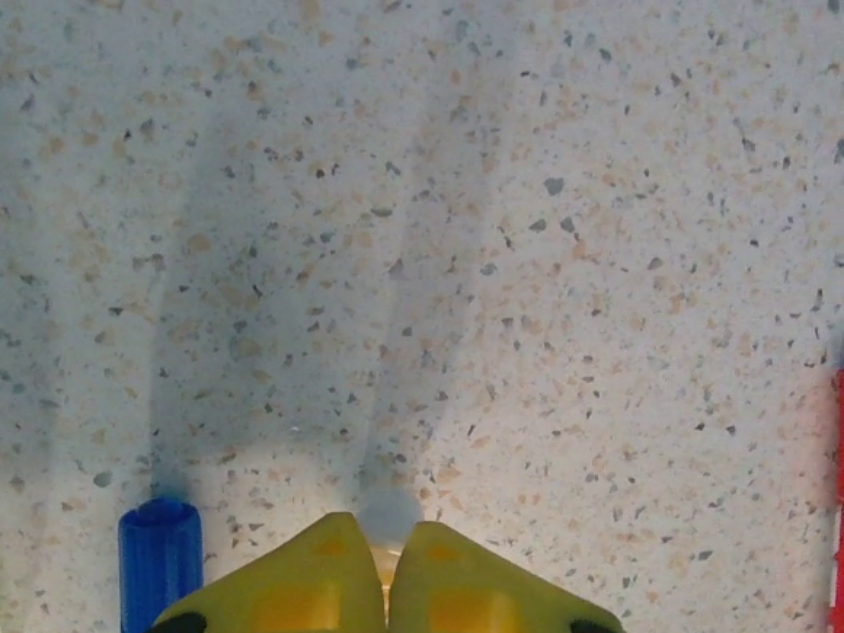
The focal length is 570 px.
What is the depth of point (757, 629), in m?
0.141
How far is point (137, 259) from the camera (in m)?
0.108
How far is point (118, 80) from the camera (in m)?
0.104
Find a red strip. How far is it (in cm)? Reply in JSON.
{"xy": [835, 524], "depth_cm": 14.2}
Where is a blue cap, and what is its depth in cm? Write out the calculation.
Pixel: (160, 560)
Edges: (120, 578), (203, 576)
Apparent span = sqrt((203 - 120)^2 + (578 - 576)^2) = 83 px
Real span ≈ 1.5 cm
Distance = focal length * real span / apparent span = 570 * 1.5 / 83 = 10.3 cm
